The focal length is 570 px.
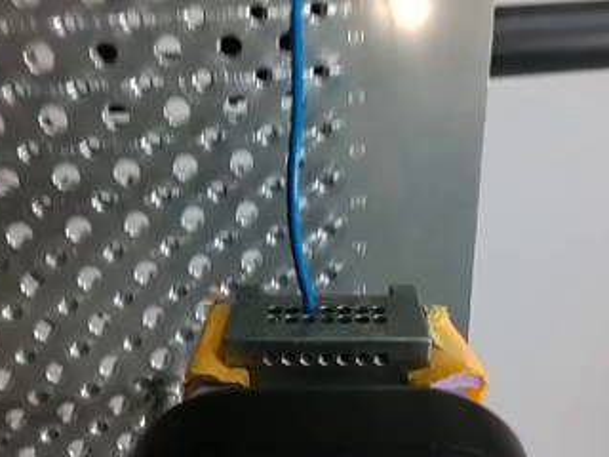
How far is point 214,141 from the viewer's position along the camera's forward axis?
203 millimetres

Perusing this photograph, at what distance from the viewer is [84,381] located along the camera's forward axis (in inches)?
9.10

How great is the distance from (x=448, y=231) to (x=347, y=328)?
0.126 meters

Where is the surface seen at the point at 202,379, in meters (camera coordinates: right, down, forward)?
(-0.020, 0.030, 0.113)

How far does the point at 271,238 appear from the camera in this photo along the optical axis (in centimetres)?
22.2

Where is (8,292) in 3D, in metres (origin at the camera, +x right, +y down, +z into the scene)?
(-0.108, 0.023, 0.212)

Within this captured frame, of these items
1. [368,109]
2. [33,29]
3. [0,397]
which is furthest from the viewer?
[0,397]

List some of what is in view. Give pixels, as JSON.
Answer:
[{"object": "blue cable", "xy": [294, 191]}]

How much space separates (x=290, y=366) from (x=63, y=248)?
0.128m

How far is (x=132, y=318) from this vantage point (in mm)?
224

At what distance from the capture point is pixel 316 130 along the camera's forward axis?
0.678 ft

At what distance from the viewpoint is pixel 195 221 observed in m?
0.213

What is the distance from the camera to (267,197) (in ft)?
0.700

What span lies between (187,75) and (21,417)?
0.153 metres

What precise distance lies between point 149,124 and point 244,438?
0.147 metres

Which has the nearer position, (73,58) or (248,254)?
(73,58)

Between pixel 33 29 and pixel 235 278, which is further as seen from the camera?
pixel 235 278

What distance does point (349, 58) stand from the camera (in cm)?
19.9
